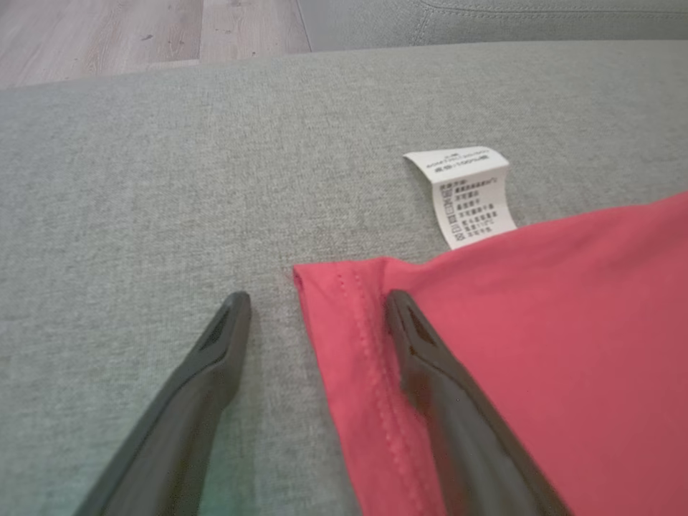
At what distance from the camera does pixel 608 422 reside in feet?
0.290

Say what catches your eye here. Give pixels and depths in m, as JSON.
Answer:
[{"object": "red cloth", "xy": [574, 345], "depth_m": 0.100}]

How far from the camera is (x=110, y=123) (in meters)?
0.155

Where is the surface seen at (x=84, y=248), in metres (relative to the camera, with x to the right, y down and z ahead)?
(-0.089, -0.003, 0.113)

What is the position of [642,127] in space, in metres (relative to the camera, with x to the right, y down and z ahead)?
(0.136, -0.060, 0.167)

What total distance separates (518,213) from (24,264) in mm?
172

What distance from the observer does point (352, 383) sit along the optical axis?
8.9cm

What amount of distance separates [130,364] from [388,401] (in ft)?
0.231

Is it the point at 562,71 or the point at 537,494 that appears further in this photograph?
the point at 562,71

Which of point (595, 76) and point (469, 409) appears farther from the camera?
point (595, 76)

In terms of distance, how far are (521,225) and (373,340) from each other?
7.1 cm

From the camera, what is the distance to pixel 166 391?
0.219ft

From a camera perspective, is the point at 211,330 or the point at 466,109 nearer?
the point at 211,330

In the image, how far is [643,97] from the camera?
185 mm

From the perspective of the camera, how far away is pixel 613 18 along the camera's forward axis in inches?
15.41

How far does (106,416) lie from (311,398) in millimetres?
53

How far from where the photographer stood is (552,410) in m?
0.089

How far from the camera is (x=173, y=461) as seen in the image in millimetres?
56
